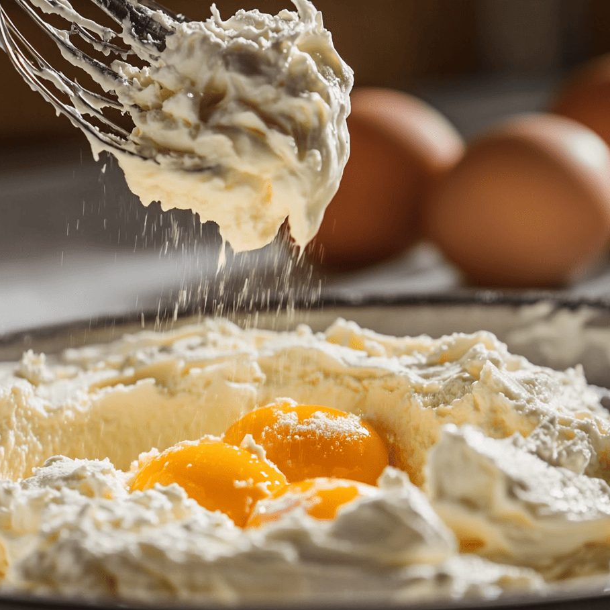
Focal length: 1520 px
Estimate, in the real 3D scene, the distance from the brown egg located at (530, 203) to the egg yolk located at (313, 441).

17.7 cm.

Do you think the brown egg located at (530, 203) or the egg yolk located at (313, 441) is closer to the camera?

The egg yolk.

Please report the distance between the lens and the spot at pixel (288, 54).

28.2 cm.

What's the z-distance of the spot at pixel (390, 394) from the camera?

30.2 cm.

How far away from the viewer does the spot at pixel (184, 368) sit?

31.6 cm.

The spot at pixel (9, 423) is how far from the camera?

30.4 cm.

